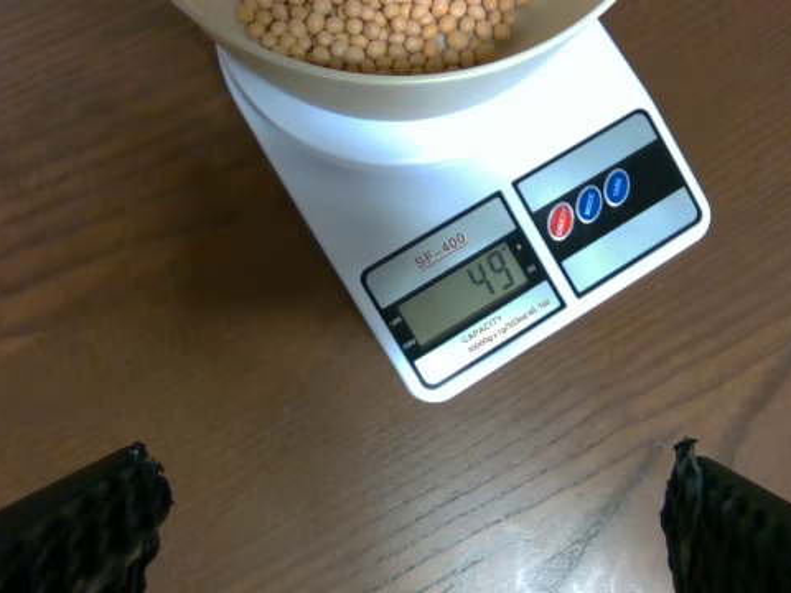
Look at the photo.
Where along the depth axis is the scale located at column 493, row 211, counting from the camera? 21.7cm
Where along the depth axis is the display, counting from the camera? 21.6cm
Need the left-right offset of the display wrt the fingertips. Right by 2.6cm
